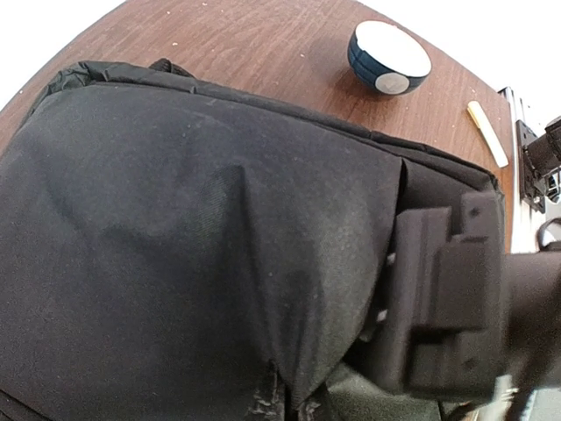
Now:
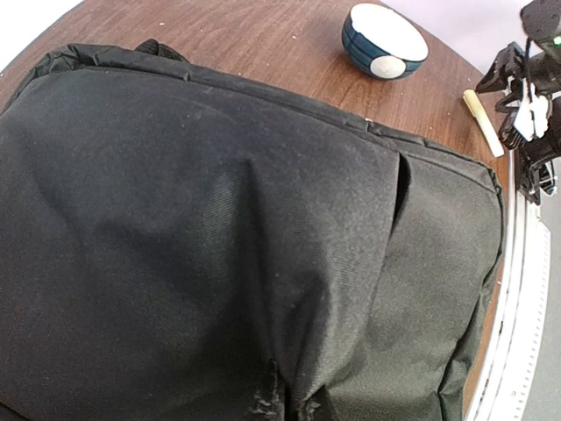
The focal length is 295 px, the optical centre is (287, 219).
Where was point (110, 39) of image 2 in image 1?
[126, 59]
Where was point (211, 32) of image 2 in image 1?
[222, 51]
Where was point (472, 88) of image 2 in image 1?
[477, 99]
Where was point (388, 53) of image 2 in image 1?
[392, 70]
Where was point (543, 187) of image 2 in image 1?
[549, 195]
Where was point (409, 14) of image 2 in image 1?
[414, 28]
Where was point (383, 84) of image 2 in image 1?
[388, 100]
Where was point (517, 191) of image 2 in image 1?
[522, 200]
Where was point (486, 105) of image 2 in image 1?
[490, 116]
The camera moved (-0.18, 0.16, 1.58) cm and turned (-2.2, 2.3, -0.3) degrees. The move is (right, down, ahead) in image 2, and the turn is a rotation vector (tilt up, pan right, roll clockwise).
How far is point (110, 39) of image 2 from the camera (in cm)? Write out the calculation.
In image 1: (126, 59)
Lens distortion: too large to triangulate
Estimated depth ≈ 27.0 cm
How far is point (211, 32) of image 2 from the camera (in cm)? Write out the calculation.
In image 1: (222, 51)
Lens distortion: too large to triangulate
Estimated depth ≈ 30.6 cm
